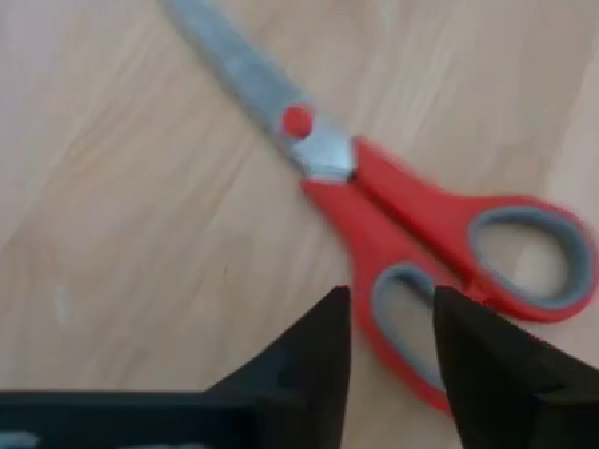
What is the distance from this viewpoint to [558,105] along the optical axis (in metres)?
0.14

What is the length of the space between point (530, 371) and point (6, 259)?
0.13 m

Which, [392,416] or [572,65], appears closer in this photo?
[392,416]

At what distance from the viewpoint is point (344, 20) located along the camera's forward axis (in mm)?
147

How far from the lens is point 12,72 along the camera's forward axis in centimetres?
13.9

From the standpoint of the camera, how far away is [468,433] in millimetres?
79

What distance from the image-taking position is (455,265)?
0.410ft

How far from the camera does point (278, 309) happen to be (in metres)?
0.13

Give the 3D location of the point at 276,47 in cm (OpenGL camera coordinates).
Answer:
(-0.7, 5.8, -14.4)

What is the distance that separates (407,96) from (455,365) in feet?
0.30

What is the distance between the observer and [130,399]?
0.04 m

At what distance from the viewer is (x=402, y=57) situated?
0.14 meters

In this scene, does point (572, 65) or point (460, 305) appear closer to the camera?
point (460, 305)

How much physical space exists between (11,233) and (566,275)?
0.552 feet

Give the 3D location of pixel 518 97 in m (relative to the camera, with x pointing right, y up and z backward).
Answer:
(0.077, 0.045, -0.144)

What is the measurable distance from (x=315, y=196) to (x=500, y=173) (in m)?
0.06

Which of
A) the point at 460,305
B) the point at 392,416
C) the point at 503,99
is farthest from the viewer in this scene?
the point at 503,99

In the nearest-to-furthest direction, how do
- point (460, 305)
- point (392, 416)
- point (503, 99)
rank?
point (460, 305) < point (392, 416) < point (503, 99)

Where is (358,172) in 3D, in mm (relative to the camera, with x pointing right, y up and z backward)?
(18, 16, -133)

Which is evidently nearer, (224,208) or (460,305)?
(460,305)

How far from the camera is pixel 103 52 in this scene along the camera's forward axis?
5.58 inches

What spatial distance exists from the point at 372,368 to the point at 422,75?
0.10 meters

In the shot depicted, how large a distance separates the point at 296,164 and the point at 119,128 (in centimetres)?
5.4
